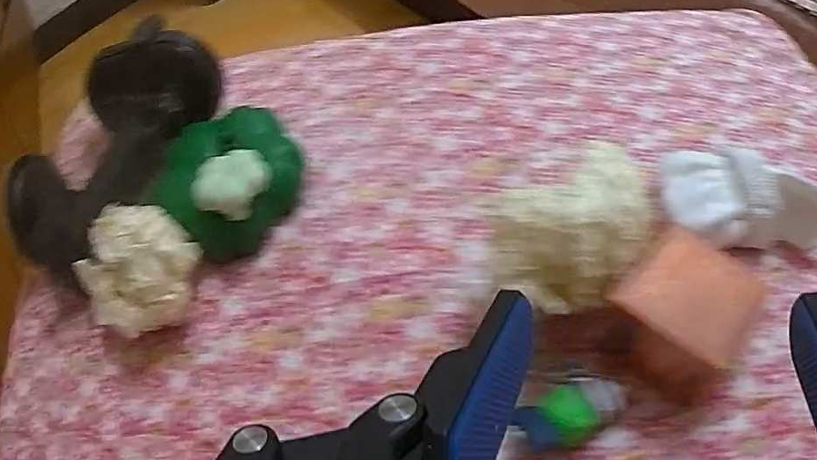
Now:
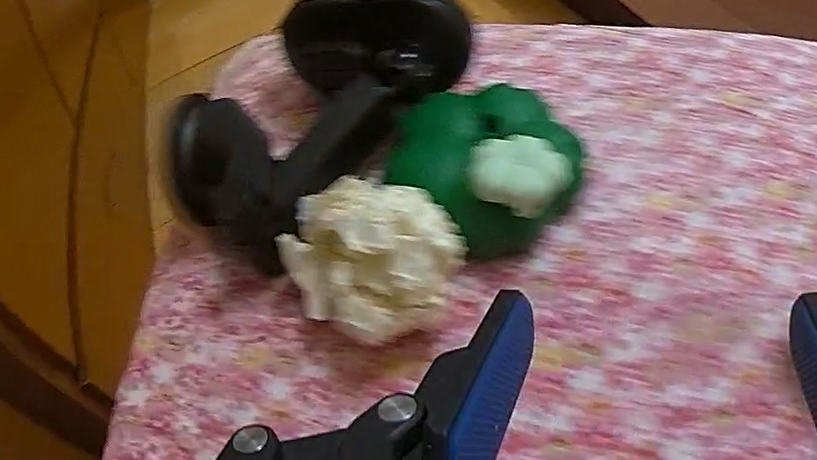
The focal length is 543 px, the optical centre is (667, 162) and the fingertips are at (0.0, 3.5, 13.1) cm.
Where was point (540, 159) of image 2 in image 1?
[245, 169]
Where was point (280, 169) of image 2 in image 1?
[74, 207]
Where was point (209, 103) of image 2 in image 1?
[32, 161]
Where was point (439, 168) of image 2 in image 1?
[177, 188]
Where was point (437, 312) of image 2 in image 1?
[172, 307]
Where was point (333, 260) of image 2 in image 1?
[102, 273]
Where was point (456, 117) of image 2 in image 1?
[200, 142]
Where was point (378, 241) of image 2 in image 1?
[120, 251]
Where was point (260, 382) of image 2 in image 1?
[78, 383]
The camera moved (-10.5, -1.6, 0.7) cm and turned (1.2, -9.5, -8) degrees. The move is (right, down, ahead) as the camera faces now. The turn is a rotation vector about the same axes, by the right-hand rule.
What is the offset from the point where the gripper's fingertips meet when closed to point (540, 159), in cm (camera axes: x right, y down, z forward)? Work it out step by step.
In image 1: (245, 169)
Lens distortion: too large to triangulate
Depth ≈ 21.1 cm
Right of the camera ≈ -5.1 cm
Down from the camera ≈ -0.1 cm
From the fingertips = (right, down, depth) - fingertips = (-5.1, -0.1, 21.1) - (0.0, 3.5, 13.1) = (-5.1, -3.6, 8.0) cm
If I closed now, would that point be between the fingertips? no
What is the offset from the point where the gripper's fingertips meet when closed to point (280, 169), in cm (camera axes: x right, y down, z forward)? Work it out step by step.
In image 1: (74, 207)
Lens distortion: too large to triangulate
Depth ≈ 17.7 cm
Right of the camera ≈ -15.6 cm
Down from the camera ≈ 0.3 cm
From the fingertips = (right, down, depth) - fingertips = (-15.6, 0.3, 17.7) - (0.0, 3.5, 13.1) = (-15.6, -3.2, 4.6) cm
If I closed now, would that point be between the fingertips? no
